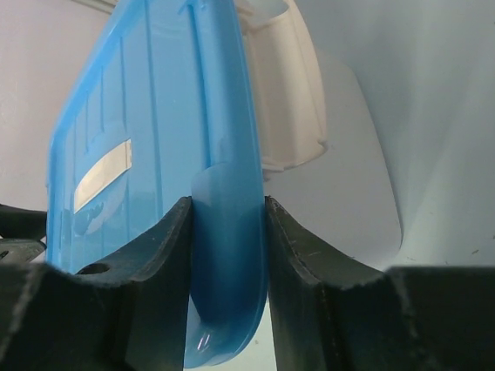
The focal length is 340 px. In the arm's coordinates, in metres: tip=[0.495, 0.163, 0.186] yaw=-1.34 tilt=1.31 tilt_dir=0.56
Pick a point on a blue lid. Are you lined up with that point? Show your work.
Blue lid: pixel (161, 100)
Going straight down, the gripper lands at: (408, 223)
Gap right in the picture ~ -0.036 m
Gap up in the picture ~ 0.057 m
Picture right, in the arm's axes = (cos(yaw), sin(yaw)) = (cos(-1.34), sin(-1.34)) = (0.229, -0.973)
Picture up, in the arm's axes = (-sin(yaw), cos(yaw)) = (0.973, 0.229)
Move = gap right * picture right + gap up * picture up = -0.036 * (0.229, -0.973) + 0.057 * (0.973, 0.229) = (0.047, 0.048) m
Goal = tip + move = (0.495, 0.163) + (0.047, 0.048) = (0.542, 0.211) m
Length of the move = sqrt(0.047**2 + 0.048**2) = 0.067 m
Lined up (within 0.02 m)? 0.067 >= 0.02, so no
